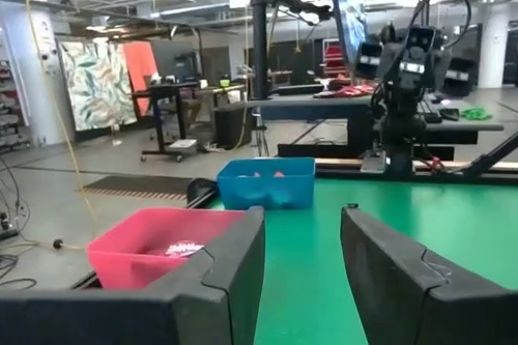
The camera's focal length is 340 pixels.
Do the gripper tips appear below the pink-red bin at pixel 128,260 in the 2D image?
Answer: no
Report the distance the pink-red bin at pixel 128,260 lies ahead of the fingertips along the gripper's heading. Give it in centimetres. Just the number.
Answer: 21.0
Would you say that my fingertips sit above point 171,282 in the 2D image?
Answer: yes
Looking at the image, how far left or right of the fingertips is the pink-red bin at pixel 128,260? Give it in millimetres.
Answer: left by 169
